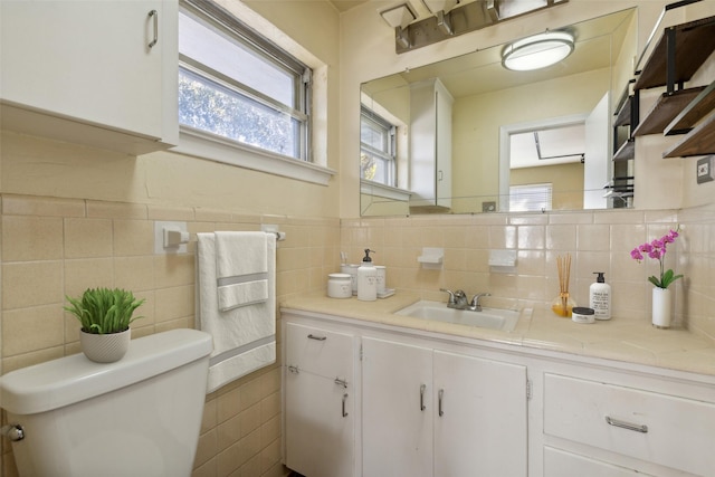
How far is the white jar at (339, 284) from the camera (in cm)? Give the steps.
Opposite edges: (339, 273), (339, 298)
True span: about 13.8 cm
Apparent span = 298 - 273 = 25 px
Focal length: about 310 px
Depth = focal length * true span / apparent span = 310 * 13.8 / 25 = 171.1 cm
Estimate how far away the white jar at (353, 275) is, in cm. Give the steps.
Opposite edges: (356, 264), (353, 295)
True span: about 18.2 cm
Apparent span = sqrt((356 - 353)^2 + (295 - 264)^2) = 31 px
Depth = focal length * true span / apparent span = 310 * 18.2 / 31 = 182.0 cm
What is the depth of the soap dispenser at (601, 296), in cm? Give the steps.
Opposite edges: (600, 272), (600, 320)
True span: about 19.1 cm
Apparent span = 320 - 272 = 48 px
Depth = focal length * true span / apparent span = 310 * 19.1 / 48 = 123.4 cm
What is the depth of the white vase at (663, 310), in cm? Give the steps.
Opposite edges: (661, 288), (661, 328)
True span: about 14.4 cm
Apparent span = 328 - 288 = 40 px
Depth = focal length * true span / apparent span = 310 * 14.4 / 40 = 111.6 cm
